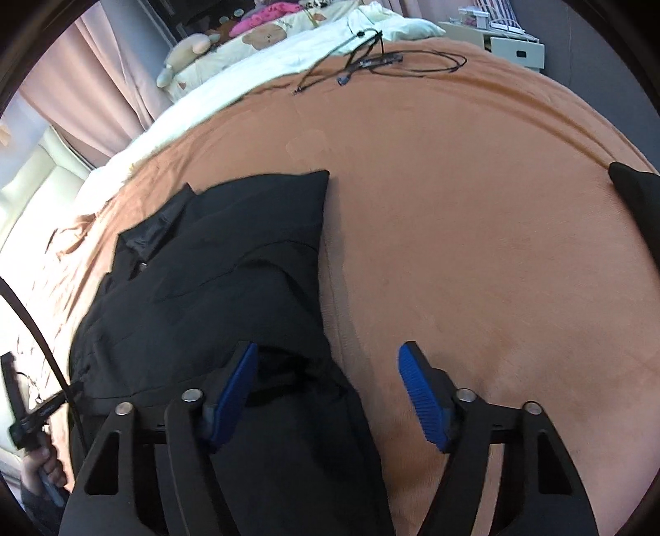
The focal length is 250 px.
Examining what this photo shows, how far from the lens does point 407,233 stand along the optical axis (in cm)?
19.4

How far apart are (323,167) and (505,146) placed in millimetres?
197

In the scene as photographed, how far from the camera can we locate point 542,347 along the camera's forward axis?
12.3cm

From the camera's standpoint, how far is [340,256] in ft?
0.673

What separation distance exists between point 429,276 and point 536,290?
8.1 centimetres

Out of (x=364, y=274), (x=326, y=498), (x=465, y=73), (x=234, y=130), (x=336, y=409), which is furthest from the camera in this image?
(x=234, y=130)

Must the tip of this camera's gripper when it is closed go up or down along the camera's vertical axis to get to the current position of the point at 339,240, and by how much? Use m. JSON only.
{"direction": "up", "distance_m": 0.067}

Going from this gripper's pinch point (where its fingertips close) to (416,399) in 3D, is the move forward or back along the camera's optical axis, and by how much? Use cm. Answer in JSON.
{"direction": "back", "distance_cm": 3.8}

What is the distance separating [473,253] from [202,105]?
78.2cm

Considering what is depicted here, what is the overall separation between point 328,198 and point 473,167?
0.142 metres

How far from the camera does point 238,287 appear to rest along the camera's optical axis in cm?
17.9

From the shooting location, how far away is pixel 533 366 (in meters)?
0.121

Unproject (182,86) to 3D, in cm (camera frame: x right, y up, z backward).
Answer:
(-75.6, 96.0, -89.2)

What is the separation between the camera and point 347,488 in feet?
0.356

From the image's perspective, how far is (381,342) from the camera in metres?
0.164

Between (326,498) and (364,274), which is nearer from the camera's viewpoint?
(326,498)

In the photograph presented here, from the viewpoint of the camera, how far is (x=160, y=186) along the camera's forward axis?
1.444ft

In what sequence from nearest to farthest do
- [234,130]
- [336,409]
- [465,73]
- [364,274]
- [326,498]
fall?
[326,498] < [336,409] < [364,274] < [465,73] < [234,130]

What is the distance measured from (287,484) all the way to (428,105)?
0.394m

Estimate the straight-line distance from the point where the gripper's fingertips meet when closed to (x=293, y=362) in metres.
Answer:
0.036

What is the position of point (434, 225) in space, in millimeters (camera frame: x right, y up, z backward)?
(78, 40, -189)

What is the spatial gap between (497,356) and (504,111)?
0.949 ft

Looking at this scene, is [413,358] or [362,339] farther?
[362,339]

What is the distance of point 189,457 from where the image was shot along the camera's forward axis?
0.158 ft

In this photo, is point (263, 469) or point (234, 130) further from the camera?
point (234, 130)

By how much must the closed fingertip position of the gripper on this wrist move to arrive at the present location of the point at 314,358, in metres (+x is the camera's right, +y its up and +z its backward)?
(-0.012, -0.011, -0.022)

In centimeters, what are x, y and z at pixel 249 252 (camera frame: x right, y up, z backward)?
(-6.2, 1.9, -19.2)
